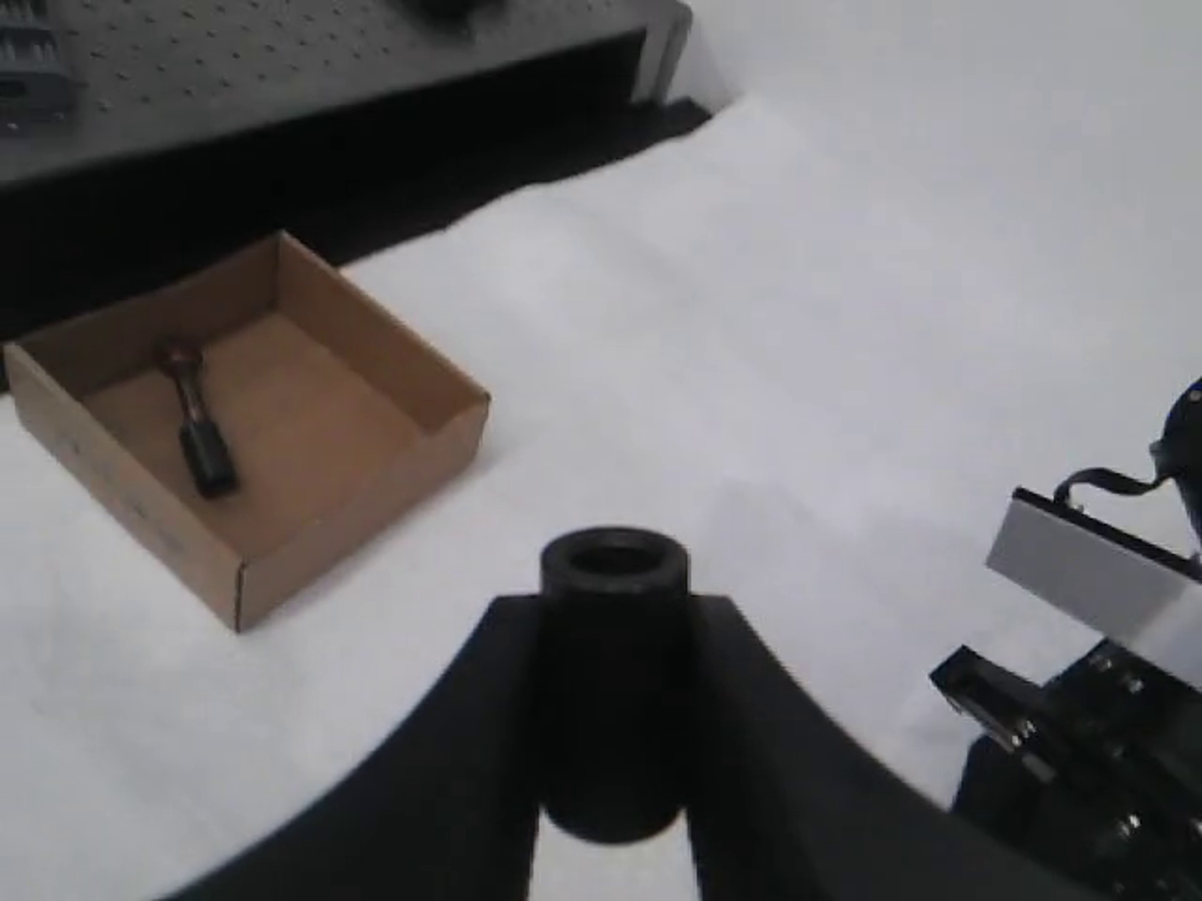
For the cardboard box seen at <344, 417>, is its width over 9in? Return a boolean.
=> false
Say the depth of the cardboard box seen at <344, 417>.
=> Looks like 47.9cm.
